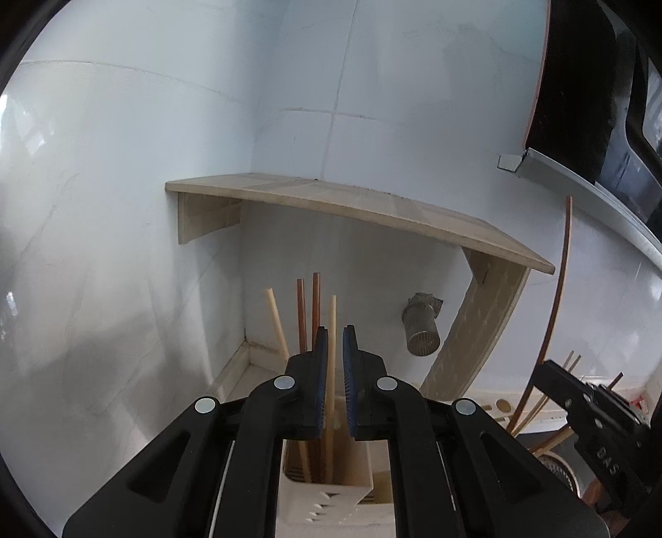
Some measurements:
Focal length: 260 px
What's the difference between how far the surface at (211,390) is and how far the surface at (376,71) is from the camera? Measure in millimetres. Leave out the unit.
80

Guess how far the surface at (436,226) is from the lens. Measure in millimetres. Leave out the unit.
140

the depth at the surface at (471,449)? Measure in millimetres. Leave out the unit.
45

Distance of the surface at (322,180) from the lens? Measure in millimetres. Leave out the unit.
281

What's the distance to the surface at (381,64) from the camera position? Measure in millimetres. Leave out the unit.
213

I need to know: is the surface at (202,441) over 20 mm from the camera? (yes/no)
Yes.

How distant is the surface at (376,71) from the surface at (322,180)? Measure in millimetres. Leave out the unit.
148

